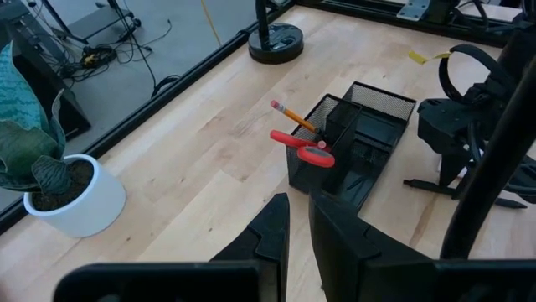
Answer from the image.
| the red-handled scissors at (313,151) side relative to gripper (left/right) | Right. |
| axial distance tip to the red-handled scissors at (313,151) | 6.0 in. |
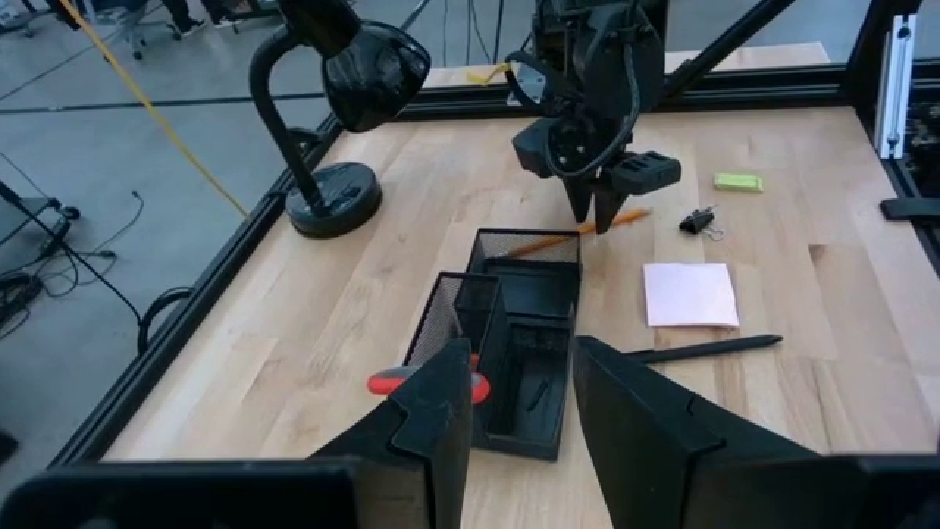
| axial distance tip to the black organizer at (491,316) | 9.3 in. |
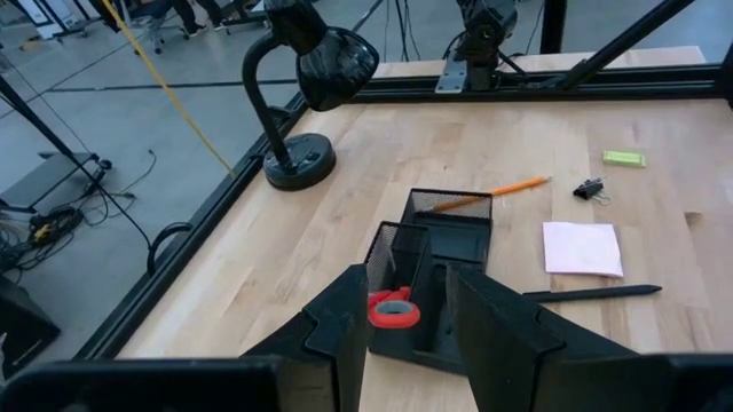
| axial distance tip to the black organizer at (439,238) | 13.5 in. |
